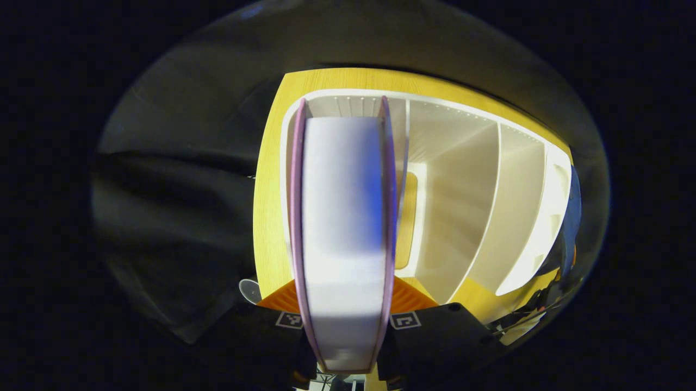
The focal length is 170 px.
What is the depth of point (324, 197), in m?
0.07
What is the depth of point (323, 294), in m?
0.06
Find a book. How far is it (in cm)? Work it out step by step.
Pixel: (342, 228)
Opposite edges: (290, 232), (396, 237)
Span in pixels = sqrt((396 - 290)^2 + (237 - 232)^2) = 106 px
True span: about 4.2 cm
Distance from the camera = focal length * true span / span in pixels = 170 * 4.2 / 106 = 6.7 cm
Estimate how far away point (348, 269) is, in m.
0.07
